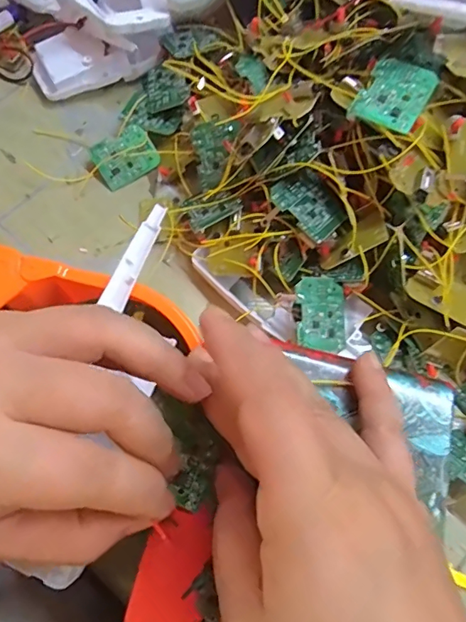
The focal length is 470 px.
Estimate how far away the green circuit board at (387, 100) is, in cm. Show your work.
Opposite edges: (347, 116), (438, 79)
True size ~ 5.3 cm
Apparent size = sqrt((438 - 347)**2 + (116 - 79)**2) = 98 px
Distance from the camera = focal length * true size / apparent size = 470 * 5.3 / 98 = 25.4 cm
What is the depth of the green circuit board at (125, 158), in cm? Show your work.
Opposite edges: (98, 172), (152, 141)
True size ~ 4.4 cm
Apparent size = sqrt((152 - 98)**2 + (172 - 141)**2) = 62 px
Distance from the camera = focal length * true size / apparent size = 470 * 4.4 / 62 = 33.4 cm
